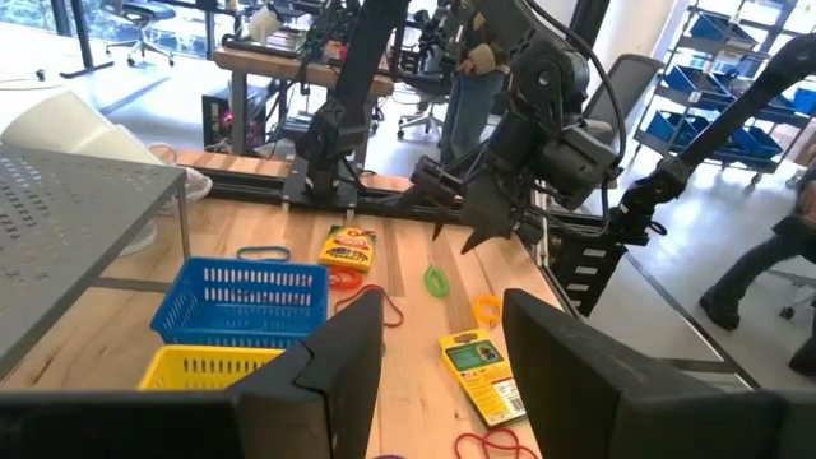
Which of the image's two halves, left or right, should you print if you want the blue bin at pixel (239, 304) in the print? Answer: left
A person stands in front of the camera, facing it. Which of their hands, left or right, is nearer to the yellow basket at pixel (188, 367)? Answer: right
